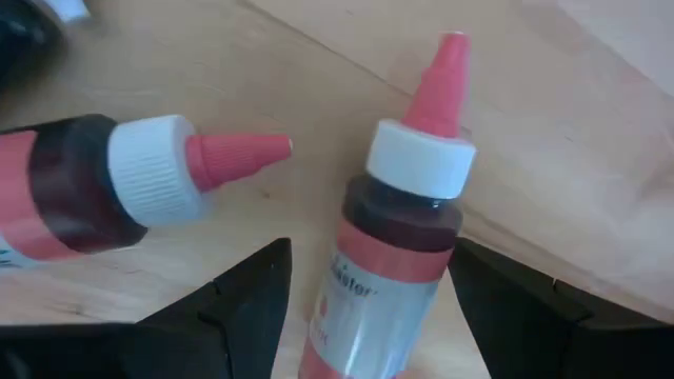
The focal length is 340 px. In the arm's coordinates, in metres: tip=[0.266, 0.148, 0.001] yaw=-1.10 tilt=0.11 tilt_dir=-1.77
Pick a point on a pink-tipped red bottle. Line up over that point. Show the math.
Pink-tipped red bottle: pixel (401, 222)
Going straight down, the gripper lands at: (370, 248)
Error right in the image: about 0.005 m
Error up in the image: about 0.020 m
Image right, in the arm's axes = (cos(yaw), sin(yaw)) = (cos(-1.10), sin(-1.10)) = (0.454, -0.891)
Image up, in the arm's axes = (-sin(yaw), cos(yaw)) = (0.891, 0.454)
Move = error right * image right + error up * image up = 0.005 * (0.454, -0.891) + 0.020 * (0.891, 0.454) = (0.020, 0.005) m
Goal = tip + move = (0.266, 0.148) + (0.020, 0.005) = (0.286, 0.153) m
Distance to move = sqrt(0.020^2 + 0.005^2) = 0.021 m
Lined up before moving (within 0.02 m)? 0.021 >= 0.02, so no
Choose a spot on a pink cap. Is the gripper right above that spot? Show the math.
Pink cap: pixel (432, 116)
Going straight down, the gripper lands at: (370, 248)
Error right in the image: about 0.013 m
Error up in the image: about 0.044 m
Image right, in the arm's axes = (cos(yaw), sin(yaw)) = (cos(-1.10), sin(-1.10)) = (0.454, -0.891)
Image up, in the arm's axes = (-sin(yaw), cos(yaw)) = (0.891, 0.454)
Move = error right * image right + error up * image up = 0.013 * (0.454, -0.891) + 0.044 * (0.891, 0.454) = (0.045, 0.008) m
Goal = tip + move = (0.266, 0.148) + (0.045, 0.008) = (0.311, 0.156) m
Distance to move = sqrt(0.045^2 + 0.008^2) = 0.046 m
Lined up (within 0.02 m)? 0.046 >= 0.02, so no
